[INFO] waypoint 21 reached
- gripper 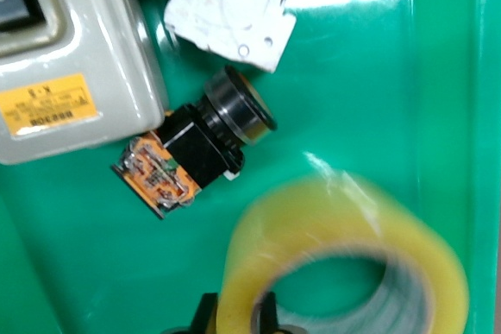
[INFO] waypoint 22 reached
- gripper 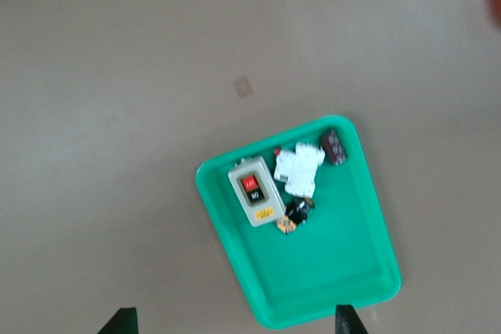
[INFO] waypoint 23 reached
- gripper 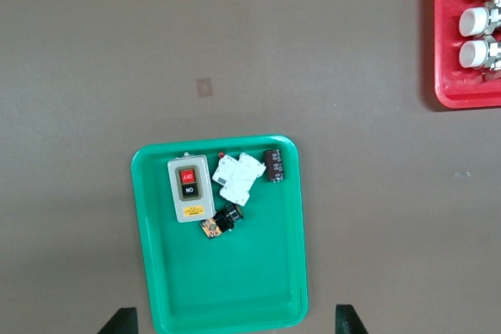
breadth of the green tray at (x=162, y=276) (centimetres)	26
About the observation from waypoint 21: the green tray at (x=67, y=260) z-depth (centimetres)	18
